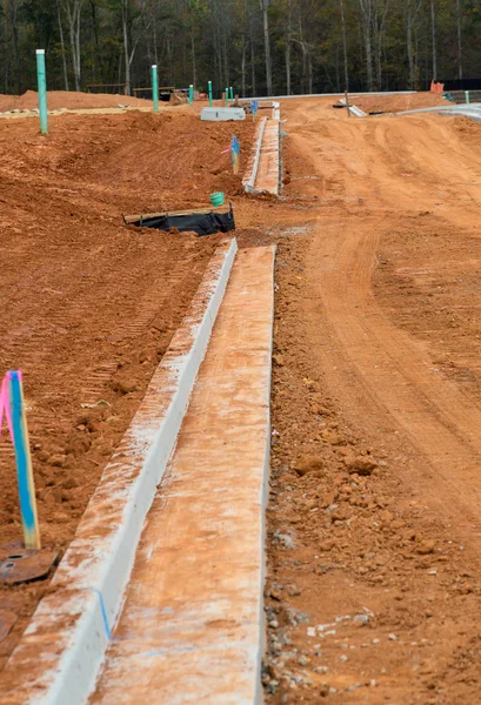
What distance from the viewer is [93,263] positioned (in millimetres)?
22328

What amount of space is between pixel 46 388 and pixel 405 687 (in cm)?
652

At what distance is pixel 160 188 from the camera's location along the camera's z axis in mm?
35125

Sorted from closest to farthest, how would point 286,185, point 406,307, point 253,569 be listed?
1. point 253,569
2. point 406,307
3. point 286,185

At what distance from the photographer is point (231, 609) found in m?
7.25

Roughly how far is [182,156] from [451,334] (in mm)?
27119

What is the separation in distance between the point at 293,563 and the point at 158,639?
5.45 feet

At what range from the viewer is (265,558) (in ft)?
28.0

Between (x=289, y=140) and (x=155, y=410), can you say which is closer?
(x=155, y=410)

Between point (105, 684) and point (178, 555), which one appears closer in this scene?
point (105, 684)

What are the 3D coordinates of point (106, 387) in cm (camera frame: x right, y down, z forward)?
(-95, 25, 1287)

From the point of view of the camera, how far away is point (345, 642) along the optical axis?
7246 mm

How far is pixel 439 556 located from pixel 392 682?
1.95 meters

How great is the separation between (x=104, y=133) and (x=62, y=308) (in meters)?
29.8

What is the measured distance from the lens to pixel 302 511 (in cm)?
967

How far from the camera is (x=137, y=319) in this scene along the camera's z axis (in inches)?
672

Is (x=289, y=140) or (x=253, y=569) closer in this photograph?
(x=253, y=569)

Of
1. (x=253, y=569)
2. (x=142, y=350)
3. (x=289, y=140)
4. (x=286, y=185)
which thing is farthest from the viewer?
(x=289, y=140)

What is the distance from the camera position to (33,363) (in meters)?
13.9

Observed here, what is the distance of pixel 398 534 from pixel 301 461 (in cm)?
179

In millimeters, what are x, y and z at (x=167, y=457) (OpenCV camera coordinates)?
(-424, 611, 10508)

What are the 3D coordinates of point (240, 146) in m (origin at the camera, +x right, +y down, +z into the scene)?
(0.00, -5.42, 47.53)

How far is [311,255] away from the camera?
2427 centimetres
